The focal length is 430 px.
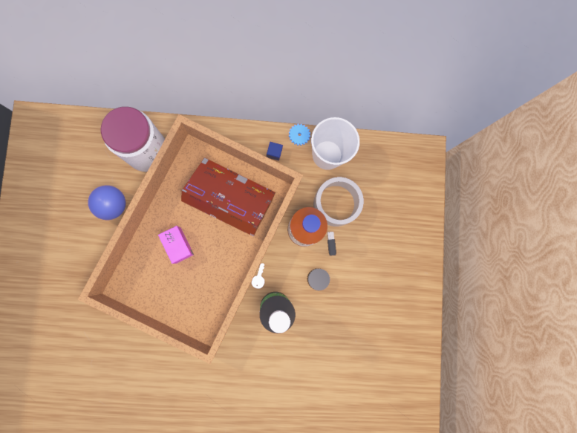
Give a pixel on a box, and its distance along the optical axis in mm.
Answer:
(227,196), 808 mm

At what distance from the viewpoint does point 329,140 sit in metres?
0.885

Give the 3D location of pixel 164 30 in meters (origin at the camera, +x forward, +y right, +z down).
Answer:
(1.574, -0.453, -0.681)

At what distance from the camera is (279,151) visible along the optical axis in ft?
2.821

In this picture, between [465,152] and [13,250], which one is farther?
[465,152]

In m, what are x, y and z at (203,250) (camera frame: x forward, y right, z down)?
(0.854, -0.168, 0.068)

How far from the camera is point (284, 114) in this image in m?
1.564

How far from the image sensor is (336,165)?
0.799 m

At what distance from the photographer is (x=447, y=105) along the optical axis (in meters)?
1.604

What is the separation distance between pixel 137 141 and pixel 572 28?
176.2 centimetres

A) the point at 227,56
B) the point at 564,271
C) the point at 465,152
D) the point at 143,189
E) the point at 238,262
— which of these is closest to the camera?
the point at 564,271

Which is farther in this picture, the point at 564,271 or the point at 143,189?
the point at 143,189

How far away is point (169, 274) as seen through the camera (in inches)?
33.26

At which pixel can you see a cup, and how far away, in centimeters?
[334,142], 89.1 centimeters

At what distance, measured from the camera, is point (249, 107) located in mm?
1560

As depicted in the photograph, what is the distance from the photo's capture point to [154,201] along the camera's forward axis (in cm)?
85.9

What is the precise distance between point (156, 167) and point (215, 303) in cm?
28.4

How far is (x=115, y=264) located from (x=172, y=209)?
14.9cm

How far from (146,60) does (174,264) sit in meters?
1.009
